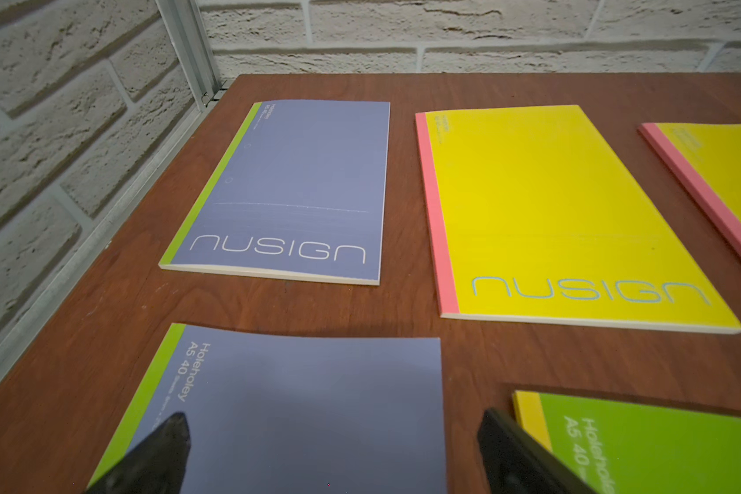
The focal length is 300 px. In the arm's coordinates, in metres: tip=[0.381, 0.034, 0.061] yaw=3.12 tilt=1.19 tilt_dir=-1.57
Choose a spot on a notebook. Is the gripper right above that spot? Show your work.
Notebook: at (311, 415)
Spot straight below the gripper: (348, 447)
Error right in the image: about -0.018 m
Error up in the image: about 0.013 m
Image right, in the arm's axes = (cos(yaw), sin(yaw)) = (cos(3.12), sin(3.12)) = (-1.000, 0.022)
Image up, in the arm's axes = (-sin(yaw), cos(yaw)) = (-0.022, -1.000)
Move = error right * image right + error up * image up = -0.018 * (-1.000, 0.022) + 0.013 * (-0.022, -1.000) = (0.018, -0.013) m
New position = tip + move = (0.381, 0.034) + (0.018, -0.013) = (0.399, 0.021) m
Length of the move = sqrt(0.018^2 + (-0.013)^2) = 0.022 m
Lined up (within 0.02 m)? 0.022 >= 0.02, so no
